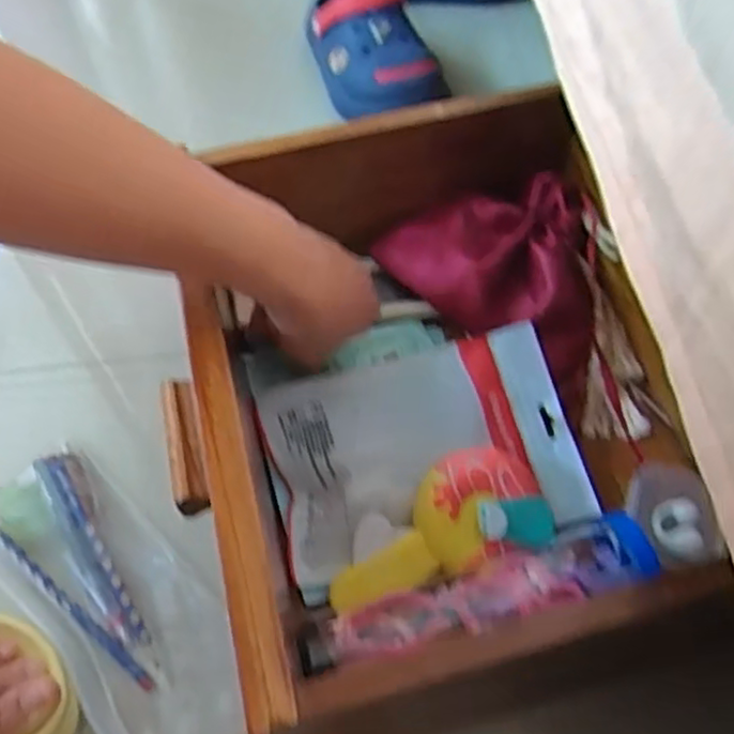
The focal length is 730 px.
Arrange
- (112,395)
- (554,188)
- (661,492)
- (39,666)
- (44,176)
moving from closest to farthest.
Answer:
(44,176), (39,666), (661,492), (554,188), (112,395)

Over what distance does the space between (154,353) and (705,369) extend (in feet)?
1.318

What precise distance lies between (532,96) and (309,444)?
0.262m

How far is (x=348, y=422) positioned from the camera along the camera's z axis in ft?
1.427

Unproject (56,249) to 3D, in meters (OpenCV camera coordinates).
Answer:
(-0.137, -0.052, 0.323)

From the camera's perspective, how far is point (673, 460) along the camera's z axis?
1.458ft

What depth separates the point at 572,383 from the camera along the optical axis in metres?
0.491

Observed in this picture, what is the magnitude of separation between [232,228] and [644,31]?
187 millimetres

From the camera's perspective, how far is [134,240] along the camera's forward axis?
1.058ft

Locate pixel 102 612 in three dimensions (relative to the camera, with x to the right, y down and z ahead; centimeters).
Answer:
(-15.5, 14.3, 42.6)

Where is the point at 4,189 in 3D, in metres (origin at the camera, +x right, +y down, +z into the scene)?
(-0.141, -0.069, 0.285)

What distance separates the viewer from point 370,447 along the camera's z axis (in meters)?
0.426

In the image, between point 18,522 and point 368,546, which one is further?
point 18,522

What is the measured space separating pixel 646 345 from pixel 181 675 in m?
0.355

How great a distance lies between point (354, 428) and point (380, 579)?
0.088 meters

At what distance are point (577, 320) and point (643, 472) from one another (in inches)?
4.21

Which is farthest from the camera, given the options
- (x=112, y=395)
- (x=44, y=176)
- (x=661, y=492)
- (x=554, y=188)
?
(x=112, y=395)

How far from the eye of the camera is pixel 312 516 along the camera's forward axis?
0.425m

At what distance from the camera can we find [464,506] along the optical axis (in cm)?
40.0

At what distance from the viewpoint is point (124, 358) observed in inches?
21.52

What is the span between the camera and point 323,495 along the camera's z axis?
0.427 m

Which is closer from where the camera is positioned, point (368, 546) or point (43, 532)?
point (368, 546)

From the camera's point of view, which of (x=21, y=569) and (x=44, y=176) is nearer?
(x=44, y=176)
